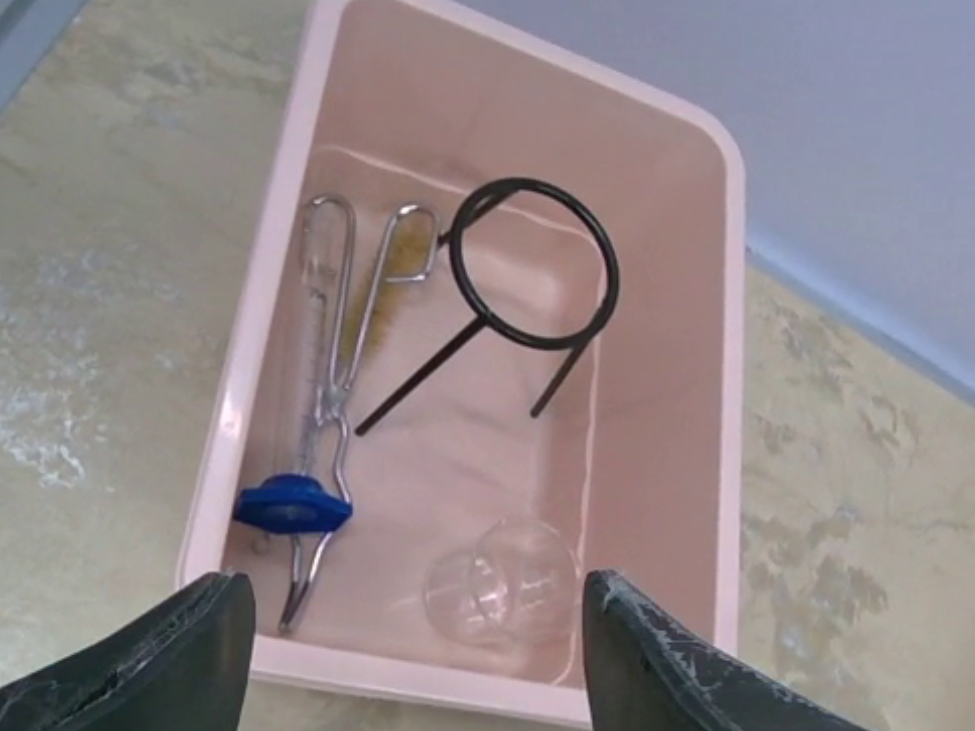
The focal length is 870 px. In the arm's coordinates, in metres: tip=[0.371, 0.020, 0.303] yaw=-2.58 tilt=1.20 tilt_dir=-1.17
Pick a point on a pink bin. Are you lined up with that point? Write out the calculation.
Pink bin: at (438, 103)
Going straight down, the gripper lands at: (203, 687)
Gap right in the picture ≈ 0.071 m
Gap up in the picture ≈ 0.270 m
Picture right, in the arm's axes = (cos(yaw), sin(yaw)) = (cos(-2.58), sin(-2.58)) = (-0.846, -0.533)
Picture up, in the arm's axes = (-sin(yaw), cos(yaw)) = (0.533, -0.846)
Move = gap right × picture right + gap up × picture up = 0.071 × (-0.846, -0.533) + 0.270 × (0.533, -0.846) = (0.084, -0.266) m
Goal = tip + move = (0.371, 0.020) + (0.084, -0.266) = (0.455, -0.246) m
Length of the move = √(0.084² + (-0.266)²) = 0.279 m
Lined up (within 0.02 m)? 0.279 ≥ 0.02, so no
